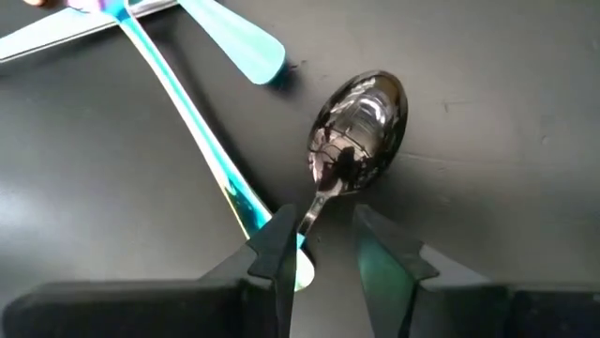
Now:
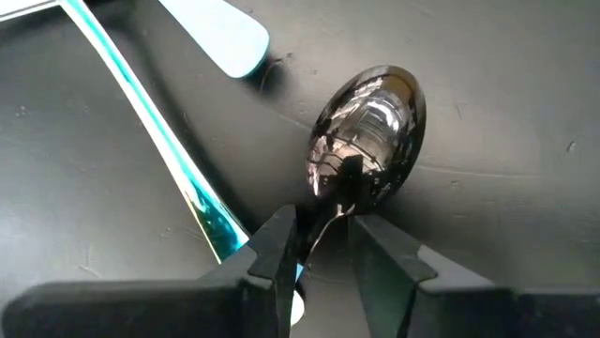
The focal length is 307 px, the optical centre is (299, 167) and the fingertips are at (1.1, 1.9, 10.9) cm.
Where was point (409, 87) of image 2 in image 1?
[395, 87]
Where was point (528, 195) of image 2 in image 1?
[507, 181]
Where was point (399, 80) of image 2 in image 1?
[388, 80]
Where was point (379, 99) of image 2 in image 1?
[371, 96]
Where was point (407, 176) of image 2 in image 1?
[391, 162]
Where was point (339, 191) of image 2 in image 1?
[336, 175]
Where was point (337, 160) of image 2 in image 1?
[336, 149]
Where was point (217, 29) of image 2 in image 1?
[244, 43]
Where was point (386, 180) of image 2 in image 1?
[373, 165]
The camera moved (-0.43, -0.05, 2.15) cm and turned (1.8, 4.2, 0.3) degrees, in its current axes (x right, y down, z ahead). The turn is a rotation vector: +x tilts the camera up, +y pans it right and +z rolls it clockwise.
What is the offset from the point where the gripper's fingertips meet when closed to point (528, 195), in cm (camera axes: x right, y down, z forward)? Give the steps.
Match in image 1: (507, 181)
Lens distortion: small
Corrected for the turn = (507, 181) rotated by (-1.8, -4.2, -0.3) degrees = (476, 189)
Disparity in x = 476 - 528 = -52 px
Pixels from centre = 476 - 299 = 177 px
Depth = (focal length × move right - pixels from centre × move ahead) / disparity = (307 × (-0.43) - 177 × 2.15) / (-52) = (-132.01 - 380.55) / (-52) = -512.56 / (-52) = 9.9 cm
Right of the camera = (x - centre x) × depth / focal length = (528 - 299) × 9.9 / 307 = 7.4 cm
Down from the camera = (y - centre y) × depth / focal length = (195 - 167) × 9.9 / 307 = 0.9 cm
From the fingertips = (right, down, depth) - fingertips = (7.4, 0.9, 9.9) - (1.1, 1.9, 10.9) = (6.3, -1.0, -1.0) cm
Would the fingertips close on that exact spot? no
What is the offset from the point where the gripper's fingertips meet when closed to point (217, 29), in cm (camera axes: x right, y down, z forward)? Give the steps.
Match in image 1: (244, 43)
Lens distortion: small
Corrected for the turn = (244, 43) rotated by (-1.8, -4.2, -0.3) degrees = (221, 53)
Disparity in y = 53 - 29 = 24 px
Pixels from centre = 53 - 167 = -114 px
Depth = (focal length × move down - pixels from centre × move ahead) / disparity = (307 × (-0.05) - (-114) × 2.15) / 24 = (-15.35 - (-245.1)) / 24 = 229.75 / 24 = 9.6 cm
Right of the camera = (x - centre x) × depth / focal length = (217 - 299) × 9.6 / 307 = -2.6 cm
Down from the camera = (y - centre y) × depth / focal length = (29 - 167) × 9.6 / 307 = -4.3 cm
From the fingertips = (right, down, depth) - fingertips = (-2.6, -4.3, 9.6) - (1.1, 1.9, 10.9) = (-3.7, -6.2, -1.3) cm
Would the fingertips close on that exact spot? no
